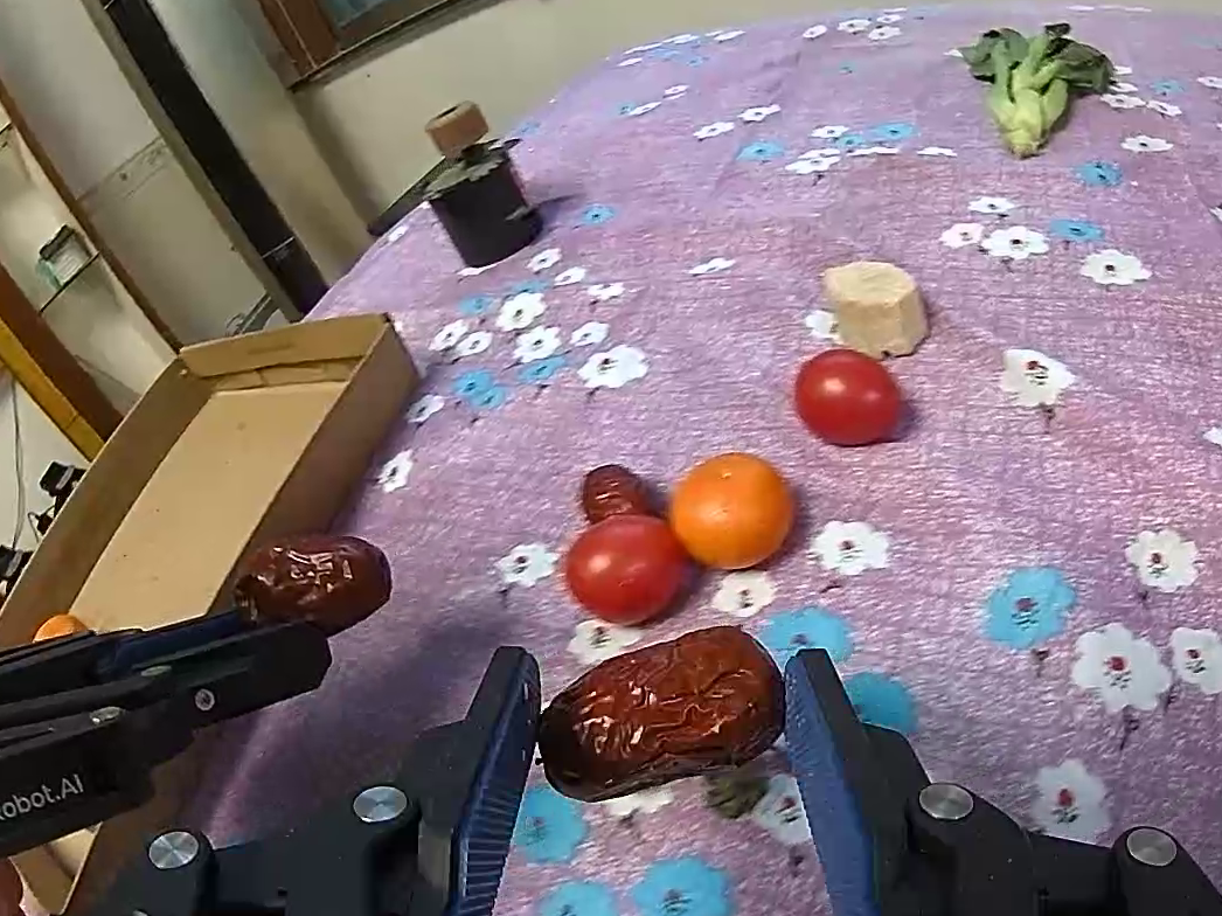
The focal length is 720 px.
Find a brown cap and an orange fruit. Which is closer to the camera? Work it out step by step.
Brown cap: pixel (459, 126), depth: about 36.3 cm
Orange fruit: pixel (731, 506), depth: about 18.9 cm
Depths: 18.9 < 36.3
Closer: orange fruit
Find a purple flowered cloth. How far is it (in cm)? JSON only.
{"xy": [1212, 527], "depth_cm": 15.0}
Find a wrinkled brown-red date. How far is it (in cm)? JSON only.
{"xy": [680, 707], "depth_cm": 11.4}
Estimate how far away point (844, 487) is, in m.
0.206
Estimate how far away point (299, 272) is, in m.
1.747
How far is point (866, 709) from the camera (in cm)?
16.1
